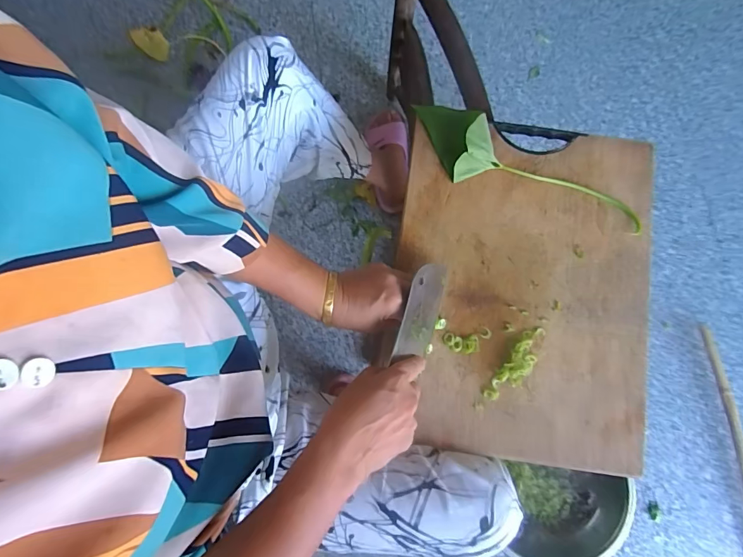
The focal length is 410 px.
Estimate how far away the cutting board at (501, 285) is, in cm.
47.8
